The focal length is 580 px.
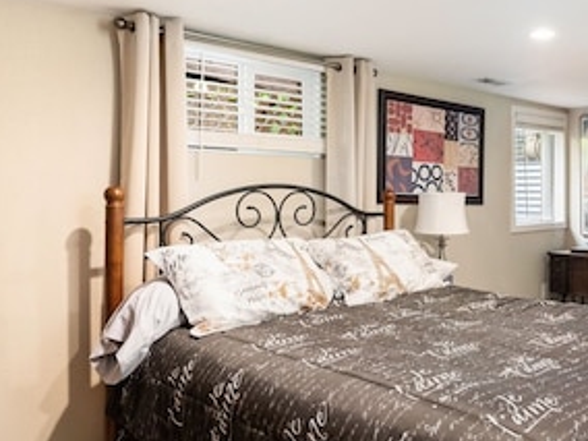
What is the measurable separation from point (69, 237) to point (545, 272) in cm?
392

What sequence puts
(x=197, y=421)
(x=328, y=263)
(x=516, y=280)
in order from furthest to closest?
(x=516, y=280)
(x=328, y=263)
(x=197, y=421)

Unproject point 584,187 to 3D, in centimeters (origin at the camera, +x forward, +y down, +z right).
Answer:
(518, -32, 285)

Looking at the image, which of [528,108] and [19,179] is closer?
[19,179]

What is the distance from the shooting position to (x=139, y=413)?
2.50 m

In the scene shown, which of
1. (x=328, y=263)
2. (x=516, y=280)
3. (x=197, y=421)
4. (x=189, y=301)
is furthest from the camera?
(x=516, y=280)

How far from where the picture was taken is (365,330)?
7.65ft

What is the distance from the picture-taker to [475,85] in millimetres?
4356

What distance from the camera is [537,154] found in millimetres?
5093

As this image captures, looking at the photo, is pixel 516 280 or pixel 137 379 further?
pixel 516 280

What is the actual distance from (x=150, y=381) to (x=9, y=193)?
3.58 feet

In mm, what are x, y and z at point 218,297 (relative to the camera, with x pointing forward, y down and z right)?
(2529, 311, -274)

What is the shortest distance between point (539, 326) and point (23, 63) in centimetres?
253

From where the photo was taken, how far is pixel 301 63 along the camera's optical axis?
11.8 feet

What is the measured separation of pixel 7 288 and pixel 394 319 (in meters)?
1.70

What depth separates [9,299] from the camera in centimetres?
293

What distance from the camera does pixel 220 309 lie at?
2.49 m

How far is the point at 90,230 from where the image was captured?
3.09 metres

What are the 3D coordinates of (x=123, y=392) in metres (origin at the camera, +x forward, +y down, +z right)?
(2.70, 0.72, -0.67)

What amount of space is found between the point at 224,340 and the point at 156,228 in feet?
3.20

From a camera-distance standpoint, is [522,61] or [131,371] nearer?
[131,371]

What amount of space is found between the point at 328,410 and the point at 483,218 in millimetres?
3335

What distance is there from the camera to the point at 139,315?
2557mm
